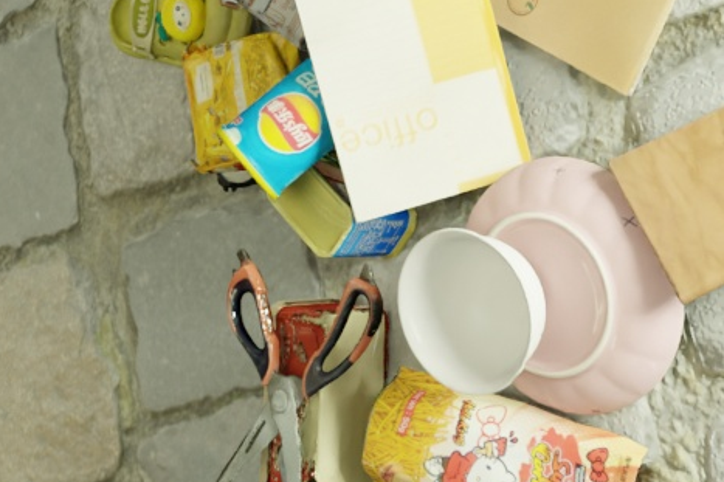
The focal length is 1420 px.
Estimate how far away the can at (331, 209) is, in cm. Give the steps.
Edges: (288, 186), (396, 254)
True size ≈ 10.5 cm
Size in the image = √((396 − 288)² + (254 − 186)²) = 128 px
Distance = focal length × true size / size in the image = 1420 × 10.5 / 128 = 116.5 cm
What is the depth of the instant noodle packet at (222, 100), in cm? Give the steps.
Edges: (242, 37), (242, 169)
True size ≈ 11.5 cm
Size in the image = 169 − 37 = 132 px
Distance = focal length × true size / size in the image = 1420 × 11.5 / 132 = 123.7 cm
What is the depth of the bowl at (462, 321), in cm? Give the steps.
Edges: (467, 228), (467, 395)
True size ≈ 11.9 cm
Size in the image = 395 − 228 = 167 px
Distance = focal length × true size / size in the image = 1420 × 11.9 / 167 = 101.2 cm
